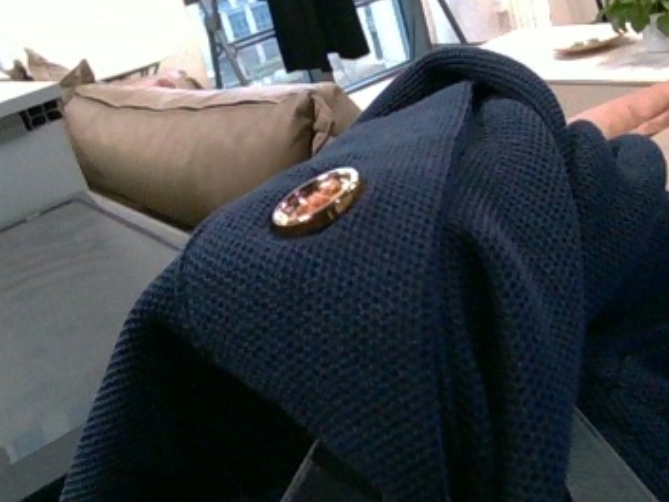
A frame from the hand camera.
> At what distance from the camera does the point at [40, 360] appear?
43.4 cm
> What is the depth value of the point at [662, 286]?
11.0 cm
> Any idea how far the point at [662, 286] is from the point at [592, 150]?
2.4 cm
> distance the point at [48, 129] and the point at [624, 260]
74.0 cm
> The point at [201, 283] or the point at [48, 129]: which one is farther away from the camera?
The point at [48, 129]
